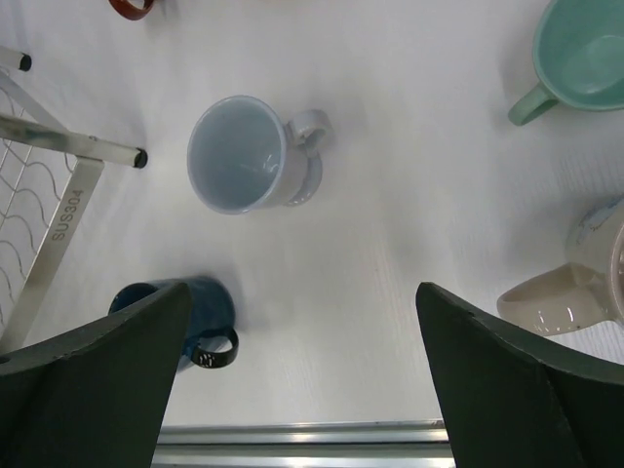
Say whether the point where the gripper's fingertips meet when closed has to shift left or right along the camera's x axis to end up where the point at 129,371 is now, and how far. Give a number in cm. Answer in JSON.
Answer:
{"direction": "left", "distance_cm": 4.4}

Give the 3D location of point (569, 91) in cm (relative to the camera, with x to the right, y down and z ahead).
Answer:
(18.2, -10.3, 26.6)

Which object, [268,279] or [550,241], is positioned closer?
[550,241]

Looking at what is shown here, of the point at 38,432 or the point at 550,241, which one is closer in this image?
the point at 38,432

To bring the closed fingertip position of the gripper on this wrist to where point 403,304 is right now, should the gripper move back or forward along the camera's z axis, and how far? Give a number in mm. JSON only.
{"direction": "forward", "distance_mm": 174}

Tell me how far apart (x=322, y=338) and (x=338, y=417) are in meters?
0.073

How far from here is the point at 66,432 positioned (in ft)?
0.242

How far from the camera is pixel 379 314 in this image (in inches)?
13.04

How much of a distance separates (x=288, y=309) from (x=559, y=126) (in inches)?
10.58

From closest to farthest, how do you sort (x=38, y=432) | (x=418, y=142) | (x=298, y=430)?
(x=38, y=432)
(x=418, y=142)
(x=298, y=430)

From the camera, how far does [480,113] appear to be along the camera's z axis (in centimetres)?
29.7

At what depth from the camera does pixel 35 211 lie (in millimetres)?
447

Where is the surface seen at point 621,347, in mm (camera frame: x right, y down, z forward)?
(216, 77, 263)

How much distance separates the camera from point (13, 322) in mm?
424

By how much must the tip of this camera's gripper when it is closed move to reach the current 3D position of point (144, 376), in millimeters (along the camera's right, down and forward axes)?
(-44, 20, -41)

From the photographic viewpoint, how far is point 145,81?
436 mm

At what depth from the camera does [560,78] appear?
0.874 feet

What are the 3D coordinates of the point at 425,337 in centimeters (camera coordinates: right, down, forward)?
(4.2, 3.7, 14.0)

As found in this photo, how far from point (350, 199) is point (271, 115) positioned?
0.112 meters

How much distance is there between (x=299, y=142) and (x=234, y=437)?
31.0cm

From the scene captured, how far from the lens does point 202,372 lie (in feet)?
1.345

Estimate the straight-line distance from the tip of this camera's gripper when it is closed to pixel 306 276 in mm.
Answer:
210

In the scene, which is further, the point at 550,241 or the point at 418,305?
the point at 550,241

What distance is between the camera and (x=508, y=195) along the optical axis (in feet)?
0.950

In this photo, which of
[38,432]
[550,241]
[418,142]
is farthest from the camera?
[418,142]

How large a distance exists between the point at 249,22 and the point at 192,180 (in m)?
0.195

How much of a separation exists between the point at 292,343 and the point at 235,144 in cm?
19.0
